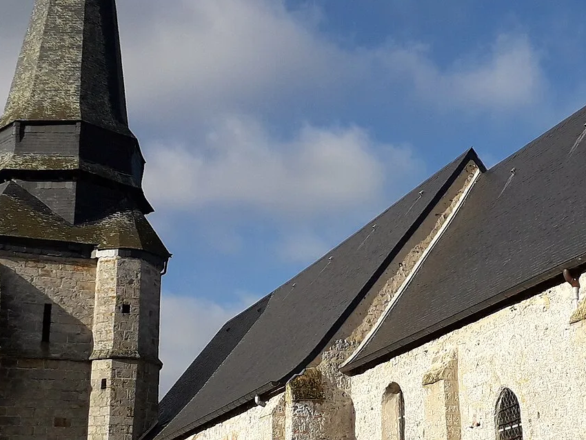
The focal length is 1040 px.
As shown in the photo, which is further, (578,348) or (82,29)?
(82,29)

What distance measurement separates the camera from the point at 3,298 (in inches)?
1008

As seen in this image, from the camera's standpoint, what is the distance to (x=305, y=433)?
16635 millimetres

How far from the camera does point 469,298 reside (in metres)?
14.3

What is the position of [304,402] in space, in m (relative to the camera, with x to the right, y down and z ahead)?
(0.19, 2.93, 16.78)

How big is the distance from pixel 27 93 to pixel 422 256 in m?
13.4

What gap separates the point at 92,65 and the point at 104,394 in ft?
29.1

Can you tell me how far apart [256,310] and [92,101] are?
6.96 m

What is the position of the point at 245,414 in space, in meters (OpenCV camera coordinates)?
(-0.82, 3.45, 18.62)

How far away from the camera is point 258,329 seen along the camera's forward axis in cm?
2563

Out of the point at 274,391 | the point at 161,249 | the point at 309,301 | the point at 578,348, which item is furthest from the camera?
the point at 161,249

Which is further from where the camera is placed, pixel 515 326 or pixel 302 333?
pixel 302 333

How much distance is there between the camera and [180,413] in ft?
77.4

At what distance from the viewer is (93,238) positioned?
26435mm

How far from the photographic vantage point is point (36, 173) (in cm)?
2707

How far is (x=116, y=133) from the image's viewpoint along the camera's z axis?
27.9 meters

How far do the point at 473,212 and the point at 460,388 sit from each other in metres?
4.97

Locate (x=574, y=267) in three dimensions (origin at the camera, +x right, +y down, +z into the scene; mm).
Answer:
(3331, 566, 12065)

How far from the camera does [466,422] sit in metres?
14.0

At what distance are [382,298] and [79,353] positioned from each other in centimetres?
1014

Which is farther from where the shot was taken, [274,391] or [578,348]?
[274,391]

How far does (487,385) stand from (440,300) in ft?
7.37

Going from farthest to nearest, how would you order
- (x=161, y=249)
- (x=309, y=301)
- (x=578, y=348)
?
1. (x=161, y=249)
2. (x=309, y=301)
3. (x=578, y=348)
